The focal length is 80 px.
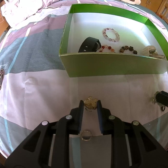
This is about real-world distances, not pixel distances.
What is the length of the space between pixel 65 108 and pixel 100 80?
0.08 meters

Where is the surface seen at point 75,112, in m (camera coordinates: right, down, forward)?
(-0.011, 0.034, 0.091)

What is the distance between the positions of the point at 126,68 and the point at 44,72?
16.2 centimetres

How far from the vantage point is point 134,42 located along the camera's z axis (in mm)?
182

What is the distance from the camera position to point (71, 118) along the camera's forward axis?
7.6cm

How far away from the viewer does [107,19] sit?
192mm

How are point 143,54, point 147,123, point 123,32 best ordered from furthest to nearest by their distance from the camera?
point 123,32 → point 143,54 → point 147,123

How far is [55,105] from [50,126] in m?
0.07

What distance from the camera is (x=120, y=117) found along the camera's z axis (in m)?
0.13

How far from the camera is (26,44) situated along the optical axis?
187 millimetres

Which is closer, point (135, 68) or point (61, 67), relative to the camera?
point (135, 68)

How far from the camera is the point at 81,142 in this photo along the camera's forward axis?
0.385 feet

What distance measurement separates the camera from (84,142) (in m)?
0.12

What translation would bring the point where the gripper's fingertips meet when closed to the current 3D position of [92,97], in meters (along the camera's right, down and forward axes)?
(0.005, -0.007, 0.010)

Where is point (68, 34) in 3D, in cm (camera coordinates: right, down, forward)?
(-3.1, -9.4, 12.9)

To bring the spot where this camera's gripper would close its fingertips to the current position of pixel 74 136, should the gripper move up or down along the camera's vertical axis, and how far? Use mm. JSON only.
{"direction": "down", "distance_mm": 64}

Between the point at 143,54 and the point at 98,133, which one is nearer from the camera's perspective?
the point at 98,133

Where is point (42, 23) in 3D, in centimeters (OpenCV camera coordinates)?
(-17.2, -23.6, 21.4)

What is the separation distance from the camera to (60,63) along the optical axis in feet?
0.53

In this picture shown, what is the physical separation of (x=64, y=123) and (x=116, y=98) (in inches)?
4.20

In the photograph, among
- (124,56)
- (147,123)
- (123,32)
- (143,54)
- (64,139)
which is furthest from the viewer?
(123,32)

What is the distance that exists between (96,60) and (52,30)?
0.676 feet

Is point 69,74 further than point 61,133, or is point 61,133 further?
point 69,74

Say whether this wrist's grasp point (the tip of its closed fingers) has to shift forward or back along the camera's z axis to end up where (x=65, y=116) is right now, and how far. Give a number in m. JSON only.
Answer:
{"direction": "back", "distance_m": 0.052}

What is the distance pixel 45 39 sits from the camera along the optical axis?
186 millimetres

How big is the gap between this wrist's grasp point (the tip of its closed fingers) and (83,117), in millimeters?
29

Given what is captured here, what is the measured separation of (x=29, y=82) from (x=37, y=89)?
3.2 cm
